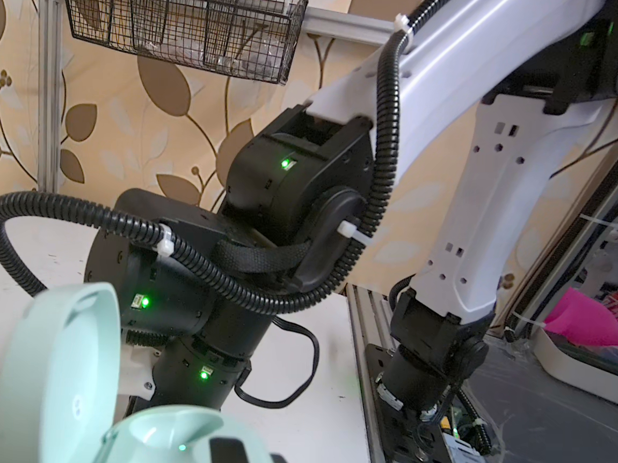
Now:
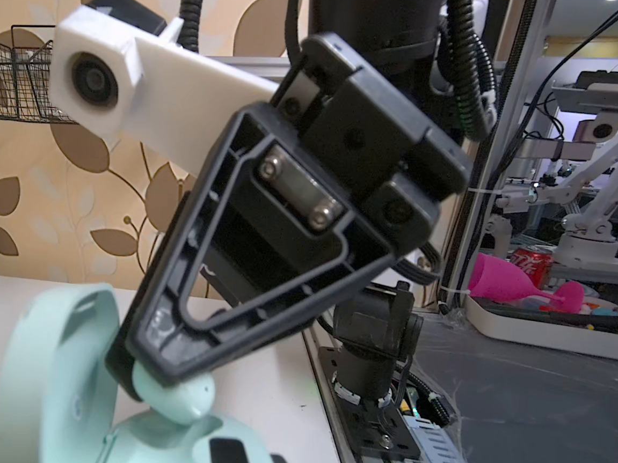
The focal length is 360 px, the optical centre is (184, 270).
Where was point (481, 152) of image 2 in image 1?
[611, 176]
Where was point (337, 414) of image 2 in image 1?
[375, 414]
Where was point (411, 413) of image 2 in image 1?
[451, 432]
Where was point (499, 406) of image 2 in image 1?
[549, 450]
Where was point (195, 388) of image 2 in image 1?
moved
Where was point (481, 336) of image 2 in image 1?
[545, 374]
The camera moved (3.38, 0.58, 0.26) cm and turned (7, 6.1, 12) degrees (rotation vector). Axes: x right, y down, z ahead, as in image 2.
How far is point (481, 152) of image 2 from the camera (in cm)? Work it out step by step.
In image 1: (611, 176)
Lens distortion: small, but non-square pixels can throw off triangulation
Depth ≈ 62.8 cm
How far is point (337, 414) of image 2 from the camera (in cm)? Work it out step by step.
In image 1: (375, 414)
Lens distortion: small, but non-square pixels can throw off triangulation
Depth ≈ 43.9 cm
